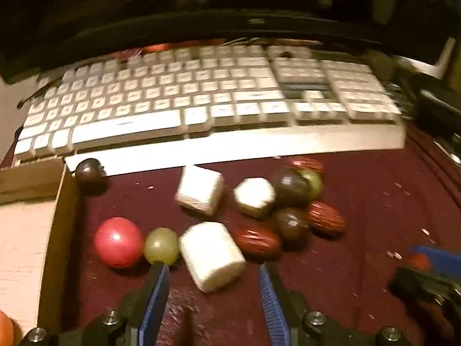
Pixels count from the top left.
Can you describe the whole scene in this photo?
A gripper reaches over a dark reddish surface scattered with small items, including pale white chunks, a round red item, a green one and several dark or reddish-brown ones. A white keyboard sits behind them in front of a dark monitor. Part of an open cardboard-like box is visible on the left.
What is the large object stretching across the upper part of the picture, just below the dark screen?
A white computer keyboard
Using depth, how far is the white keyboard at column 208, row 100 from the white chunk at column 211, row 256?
15 cm
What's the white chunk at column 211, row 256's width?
3 cm
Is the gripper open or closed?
The gripper is open, with a gap between its two fingers.
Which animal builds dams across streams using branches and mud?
The beaver builds dams from branches and mud.
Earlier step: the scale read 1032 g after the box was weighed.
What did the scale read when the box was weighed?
1032 g
